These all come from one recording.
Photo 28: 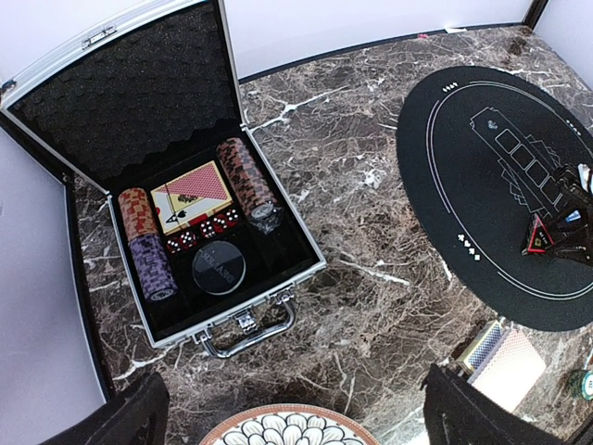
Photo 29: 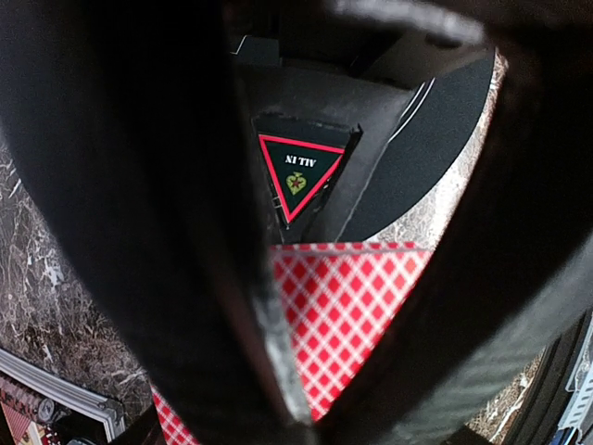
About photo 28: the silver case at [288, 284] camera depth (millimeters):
318
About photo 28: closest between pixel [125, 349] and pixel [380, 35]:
pixel [125, 349]
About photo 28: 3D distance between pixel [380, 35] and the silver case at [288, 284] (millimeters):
508
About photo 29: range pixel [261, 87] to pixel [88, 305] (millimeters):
243
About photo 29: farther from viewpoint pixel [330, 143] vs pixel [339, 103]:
pixel [330, 143]
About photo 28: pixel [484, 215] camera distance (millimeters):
367
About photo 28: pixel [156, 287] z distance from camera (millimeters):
309
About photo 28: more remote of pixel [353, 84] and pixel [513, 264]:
pixel [353, 84]
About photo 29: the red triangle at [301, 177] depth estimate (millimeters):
202
